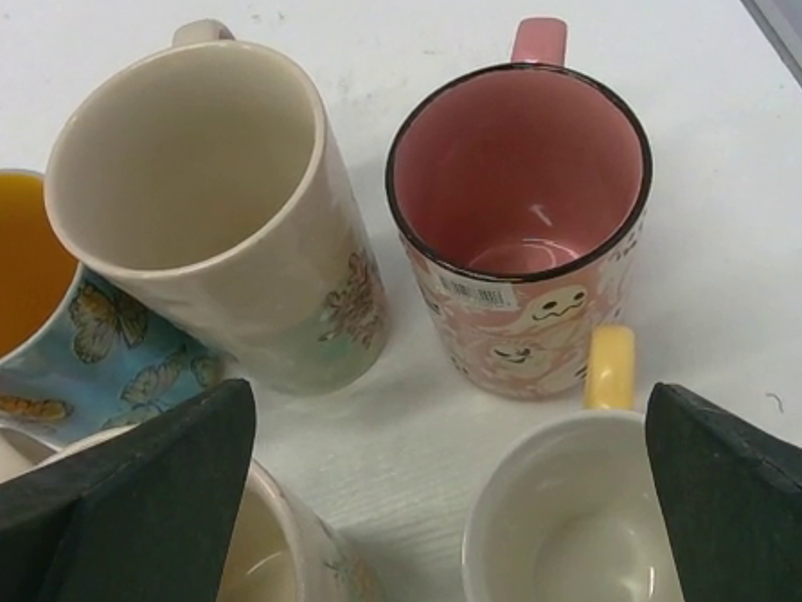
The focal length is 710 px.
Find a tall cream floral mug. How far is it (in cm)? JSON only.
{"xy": [207, 205], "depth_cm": 29.0}
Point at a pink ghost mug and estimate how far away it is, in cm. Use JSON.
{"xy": [518, 225], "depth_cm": 32.5}
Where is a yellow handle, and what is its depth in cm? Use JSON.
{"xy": [612, 367], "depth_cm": 22.6}
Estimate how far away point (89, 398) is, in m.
0.26
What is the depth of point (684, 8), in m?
0.40
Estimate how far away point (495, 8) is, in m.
0.42
